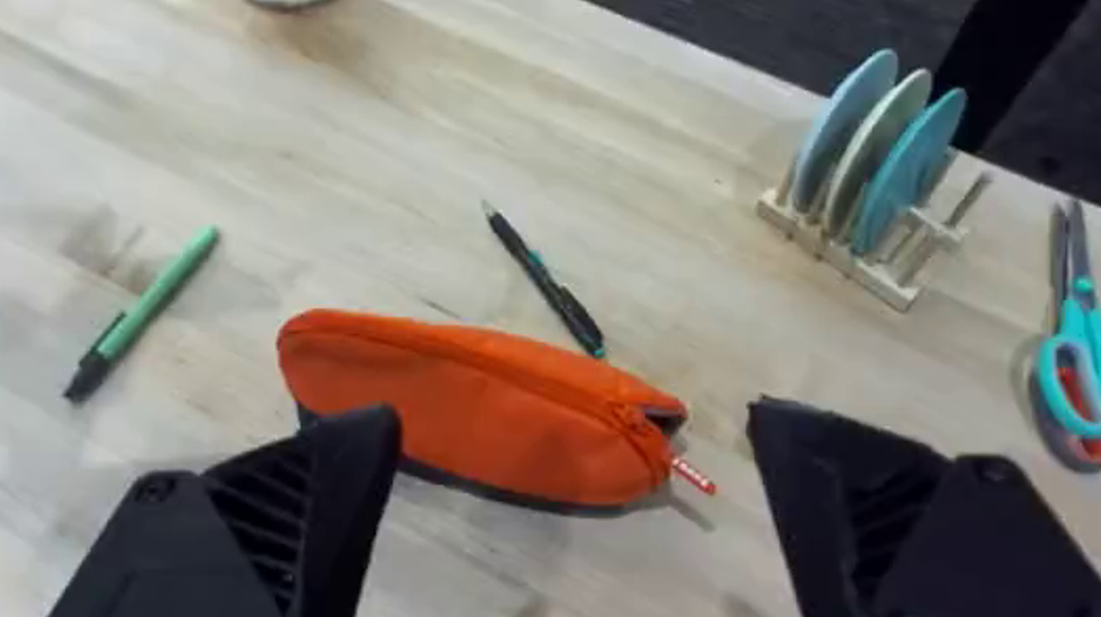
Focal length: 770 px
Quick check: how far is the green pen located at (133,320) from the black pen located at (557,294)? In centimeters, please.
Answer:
~27.5 cm
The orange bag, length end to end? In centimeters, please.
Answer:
~22.4 cm
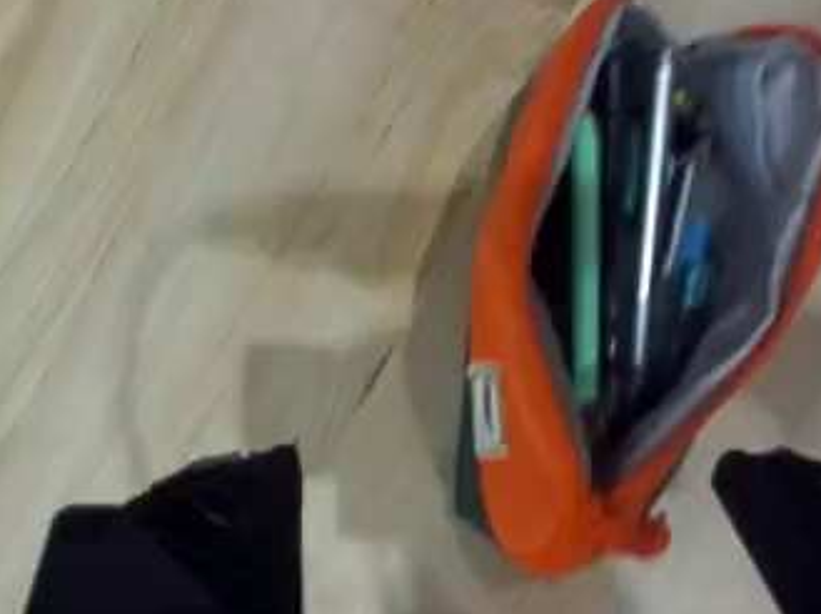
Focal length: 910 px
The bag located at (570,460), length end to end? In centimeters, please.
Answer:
~21.9 cm
